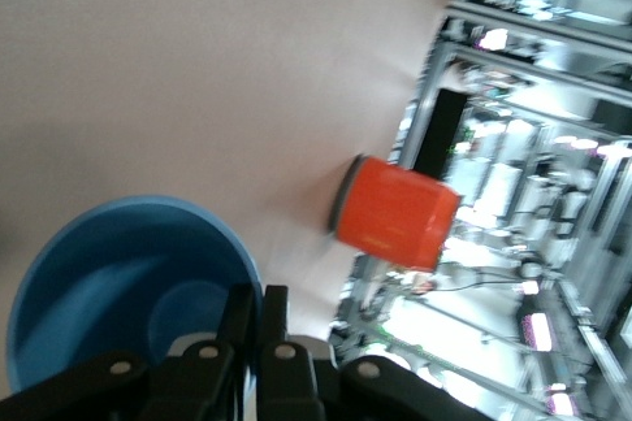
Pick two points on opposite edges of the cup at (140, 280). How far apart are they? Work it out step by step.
Actual size ≈ 7.4 cm
Opposite edges: (14, 307), (249, 257)
Size in pixels = √((249 − 14)² + (307 − 257)²) = 240 px
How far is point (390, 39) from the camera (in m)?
0.894
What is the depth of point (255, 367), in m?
0.138
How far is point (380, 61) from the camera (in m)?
0.874
